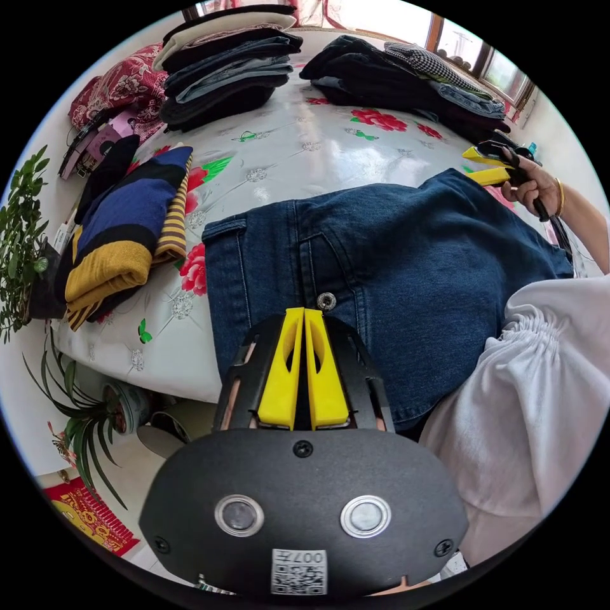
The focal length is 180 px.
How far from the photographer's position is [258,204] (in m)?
0.216

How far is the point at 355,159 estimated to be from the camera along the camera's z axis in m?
0.237

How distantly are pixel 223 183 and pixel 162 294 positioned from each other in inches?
7.66

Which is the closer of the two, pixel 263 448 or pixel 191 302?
pixel 263 448

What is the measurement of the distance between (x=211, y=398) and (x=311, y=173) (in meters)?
0.342

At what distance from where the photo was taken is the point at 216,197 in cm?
22.1

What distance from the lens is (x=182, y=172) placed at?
173 mm

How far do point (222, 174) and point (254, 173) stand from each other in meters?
0.060

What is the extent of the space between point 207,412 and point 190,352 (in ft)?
2.845

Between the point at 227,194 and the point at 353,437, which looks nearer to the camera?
the point at 353,437

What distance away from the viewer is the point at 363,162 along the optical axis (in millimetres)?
236

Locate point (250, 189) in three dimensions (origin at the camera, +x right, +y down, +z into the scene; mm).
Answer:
(-87, -176, 222)

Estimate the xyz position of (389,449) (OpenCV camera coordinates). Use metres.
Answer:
(0.026, 0.046, 0.044)

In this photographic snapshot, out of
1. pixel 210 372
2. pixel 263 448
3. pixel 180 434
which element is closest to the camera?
pixel 263 448

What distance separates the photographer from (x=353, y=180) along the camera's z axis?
22.8cm

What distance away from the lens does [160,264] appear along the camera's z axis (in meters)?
0.200

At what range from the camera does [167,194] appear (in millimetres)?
157
